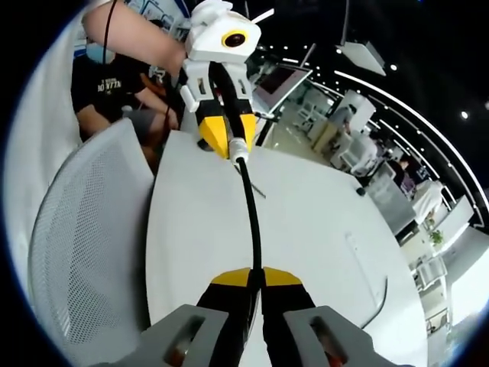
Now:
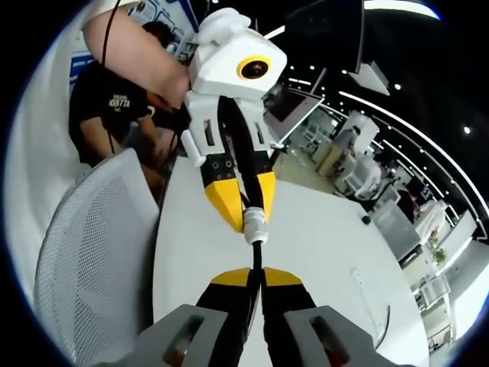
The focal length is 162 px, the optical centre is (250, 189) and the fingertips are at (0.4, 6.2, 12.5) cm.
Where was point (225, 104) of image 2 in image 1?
[215, 69]
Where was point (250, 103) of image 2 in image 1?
[235, 66]
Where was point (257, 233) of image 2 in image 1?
[239, 151]
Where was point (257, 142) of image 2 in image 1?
[240, 93]
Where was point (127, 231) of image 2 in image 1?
[122, 194]
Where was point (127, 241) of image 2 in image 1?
[122, 206]
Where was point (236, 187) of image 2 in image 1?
[223, 123]
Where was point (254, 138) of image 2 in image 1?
[237, 90]
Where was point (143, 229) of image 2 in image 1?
[138, 194]
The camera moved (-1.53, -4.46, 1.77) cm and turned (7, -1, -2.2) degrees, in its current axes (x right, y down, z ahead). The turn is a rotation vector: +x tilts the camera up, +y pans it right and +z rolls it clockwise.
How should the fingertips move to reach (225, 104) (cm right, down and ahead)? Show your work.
In image 1: (215, 69)
Lens distortion: too large to triangulate
Depth by eye ≈ 16.2 cm
Right of the camera ≈ -2.7 cm
Down from the camera ≈ -9.5 cm
Offset = (right, down, depth) − fingertips = (-2.7, -9.5, 16.2) − (0.4, 6.2, 12.5) = (-3.1, -15.7, 3.7) cm
Would closing now pinch that exact spot? no
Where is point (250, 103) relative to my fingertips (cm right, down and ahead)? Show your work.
In image 1: (235, 66)
Lens distortion: too large to triangulate
Depth by eye ≈ 16.4 cm
Right of the camera ≈ 0.1 cm
Down from the camera ≈ -9.7 cm
Offset = (right, down, depth) − fingertips = (0.1, -9.7, 16.4) − (0.4, 6.2, 12.5) = (-0.3, -15.9, 3.9) cm
Would closing now pinch that exact spot? no
